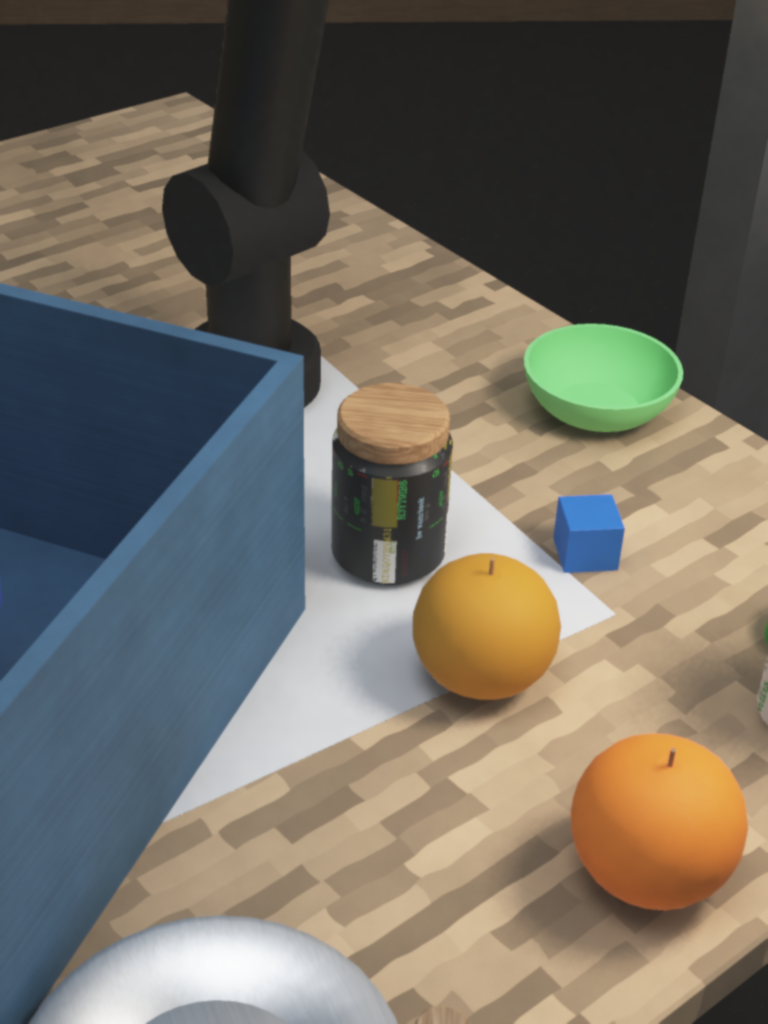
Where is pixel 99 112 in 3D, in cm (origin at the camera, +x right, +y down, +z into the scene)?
(-59.0, -82.8, 309.0)

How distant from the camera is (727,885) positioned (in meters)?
0.706

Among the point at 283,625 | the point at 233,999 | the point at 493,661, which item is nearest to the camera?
the point at 233,999

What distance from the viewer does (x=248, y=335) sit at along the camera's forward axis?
0.973 metres

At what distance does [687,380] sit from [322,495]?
0.770 metres

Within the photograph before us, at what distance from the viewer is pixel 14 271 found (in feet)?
3.773

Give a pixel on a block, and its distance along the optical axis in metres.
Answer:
(588, 533), 0.865 metres

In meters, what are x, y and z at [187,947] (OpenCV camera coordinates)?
(-0.086, 0.192, 0.656)

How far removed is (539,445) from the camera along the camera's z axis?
986mm

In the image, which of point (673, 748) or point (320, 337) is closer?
point (673, 748)

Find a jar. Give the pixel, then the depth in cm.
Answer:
[390, 483], 81.7 cm

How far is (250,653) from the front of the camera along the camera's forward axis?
2.571ft

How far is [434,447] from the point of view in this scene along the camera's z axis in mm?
817

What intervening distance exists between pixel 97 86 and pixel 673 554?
8.543ft

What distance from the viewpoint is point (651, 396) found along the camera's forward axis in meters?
1.017

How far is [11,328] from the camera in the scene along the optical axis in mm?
798

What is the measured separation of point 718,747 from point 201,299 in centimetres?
54.6

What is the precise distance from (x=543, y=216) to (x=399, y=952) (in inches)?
88.55
